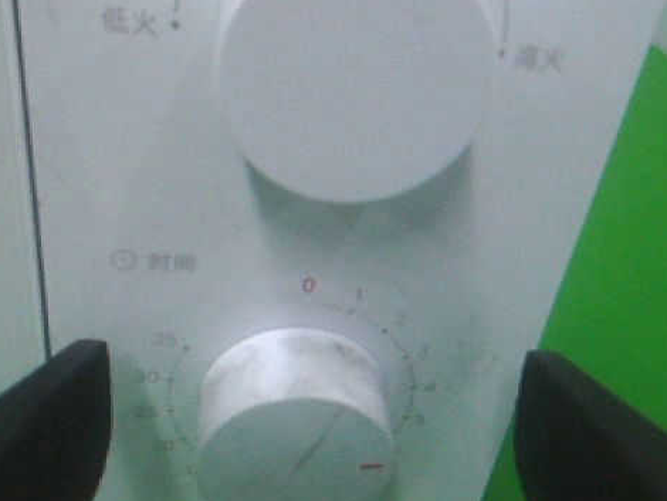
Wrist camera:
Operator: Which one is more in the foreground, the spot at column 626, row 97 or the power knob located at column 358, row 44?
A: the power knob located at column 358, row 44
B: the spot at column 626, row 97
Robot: A: the power knob located at column 358, row 44
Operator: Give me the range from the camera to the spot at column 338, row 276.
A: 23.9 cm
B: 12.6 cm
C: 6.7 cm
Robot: B: 12.6 cm
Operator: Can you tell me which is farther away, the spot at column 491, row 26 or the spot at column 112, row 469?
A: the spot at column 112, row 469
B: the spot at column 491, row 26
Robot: A: the spot at column 112, row 469
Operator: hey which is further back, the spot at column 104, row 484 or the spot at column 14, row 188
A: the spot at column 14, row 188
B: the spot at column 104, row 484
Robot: B: the spot at column 104, row 484
